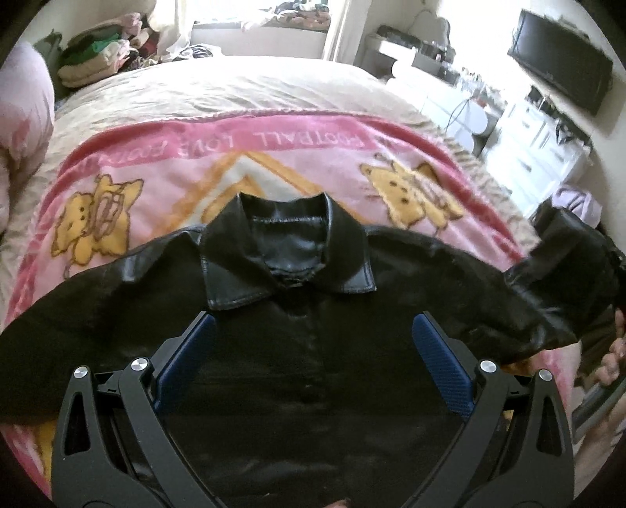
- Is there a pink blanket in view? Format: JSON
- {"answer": true}
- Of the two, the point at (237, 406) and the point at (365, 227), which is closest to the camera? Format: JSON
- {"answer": "point at (237, 406)"}
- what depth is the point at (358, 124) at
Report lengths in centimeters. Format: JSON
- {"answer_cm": 54.1}
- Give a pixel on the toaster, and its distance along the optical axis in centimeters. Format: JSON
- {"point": null, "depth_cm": null}
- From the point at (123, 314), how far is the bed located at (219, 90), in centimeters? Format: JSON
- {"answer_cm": 75.6}
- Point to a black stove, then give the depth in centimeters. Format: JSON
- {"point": null, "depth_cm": null}
